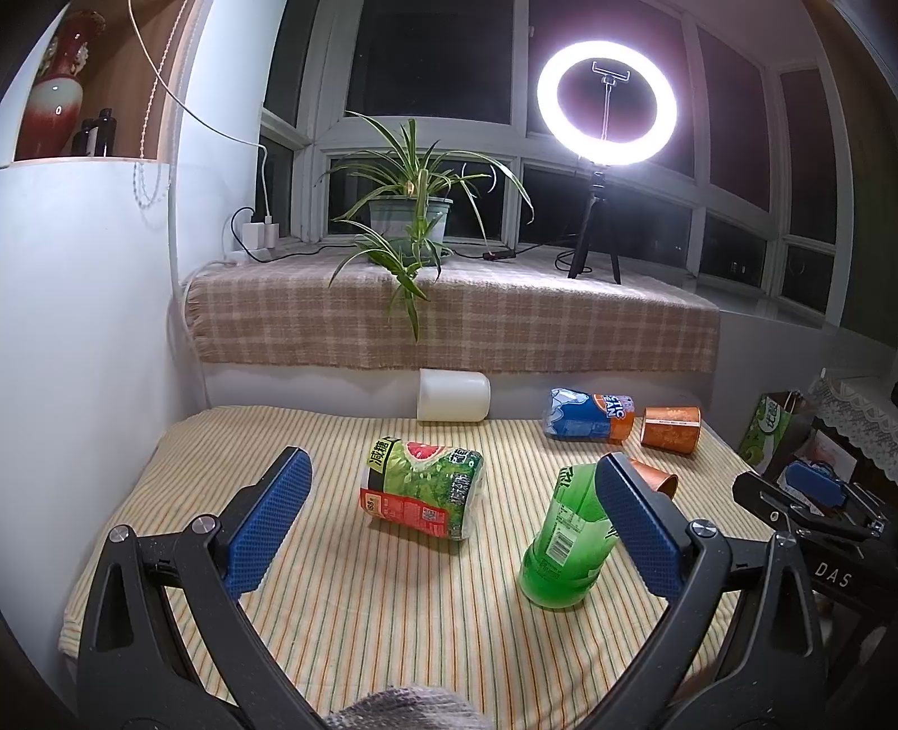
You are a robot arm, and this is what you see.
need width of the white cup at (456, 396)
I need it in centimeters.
6.9 centimeters

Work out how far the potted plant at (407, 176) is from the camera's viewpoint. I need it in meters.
0.521 meters

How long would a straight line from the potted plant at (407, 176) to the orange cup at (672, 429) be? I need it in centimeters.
56.7 centimeters

